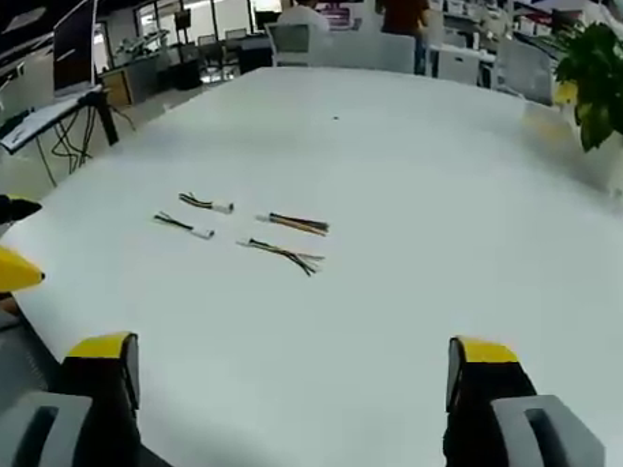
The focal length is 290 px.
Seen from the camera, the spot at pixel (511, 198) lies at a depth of 33.6 cm.
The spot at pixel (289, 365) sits 19.7 cm from the camera.
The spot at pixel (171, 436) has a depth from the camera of 14.8 cm.
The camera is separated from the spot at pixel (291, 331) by 21.9 cm.
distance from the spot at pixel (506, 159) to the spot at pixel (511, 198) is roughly 13.0 cm
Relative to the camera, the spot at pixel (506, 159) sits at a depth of 41.6 cm.
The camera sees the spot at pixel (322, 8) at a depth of 259.4 cm.
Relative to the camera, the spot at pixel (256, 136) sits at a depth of 49.5 cm.
